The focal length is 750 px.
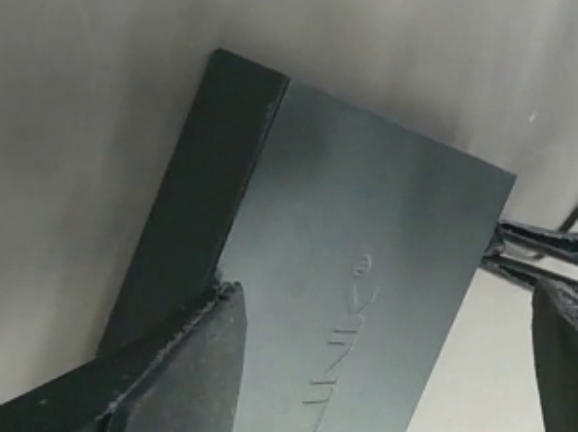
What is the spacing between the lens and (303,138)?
0.152 meters

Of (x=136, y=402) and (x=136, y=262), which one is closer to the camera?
(x=136, y=402)

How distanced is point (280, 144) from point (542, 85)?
0.459ft

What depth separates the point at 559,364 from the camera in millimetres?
119

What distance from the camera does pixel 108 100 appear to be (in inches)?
5.87

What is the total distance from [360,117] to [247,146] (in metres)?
0.027

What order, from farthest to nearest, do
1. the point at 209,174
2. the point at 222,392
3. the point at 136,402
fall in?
the point at 209,174
the point at 222,392
the point at 136,402

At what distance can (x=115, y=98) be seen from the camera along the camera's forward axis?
0.150 m

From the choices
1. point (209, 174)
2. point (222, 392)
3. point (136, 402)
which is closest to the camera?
point (136, 402)

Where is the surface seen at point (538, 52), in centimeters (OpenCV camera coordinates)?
(8.4, -5.5, 24.2)

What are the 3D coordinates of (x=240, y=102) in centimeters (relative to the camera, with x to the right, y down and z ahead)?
(-0.9, -2.3, 15.1)

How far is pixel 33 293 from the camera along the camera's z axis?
15.5 cm

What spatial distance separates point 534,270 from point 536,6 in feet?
0.278

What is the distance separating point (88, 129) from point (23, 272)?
0.031 metres

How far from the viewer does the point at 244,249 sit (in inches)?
6.01

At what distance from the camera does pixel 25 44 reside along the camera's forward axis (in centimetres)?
13.5

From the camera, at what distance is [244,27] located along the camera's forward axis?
162 mm

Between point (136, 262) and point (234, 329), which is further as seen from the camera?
point (136, 262)

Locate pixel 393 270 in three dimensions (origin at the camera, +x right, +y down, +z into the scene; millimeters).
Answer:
(27, 14, 188)

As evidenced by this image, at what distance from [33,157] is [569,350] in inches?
3.97

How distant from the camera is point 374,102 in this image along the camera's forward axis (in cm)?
19.8

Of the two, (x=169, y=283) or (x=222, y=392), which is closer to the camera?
(x=222, y=392)

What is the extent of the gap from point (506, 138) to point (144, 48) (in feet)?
0.467
